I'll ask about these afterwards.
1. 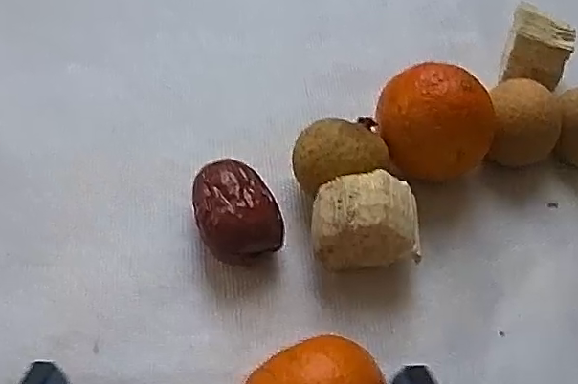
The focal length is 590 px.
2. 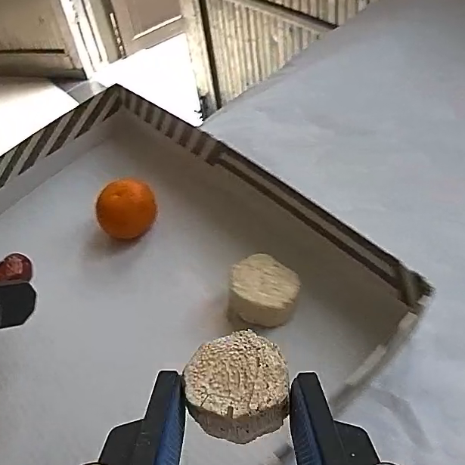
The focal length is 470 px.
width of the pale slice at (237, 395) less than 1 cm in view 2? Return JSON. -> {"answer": false}
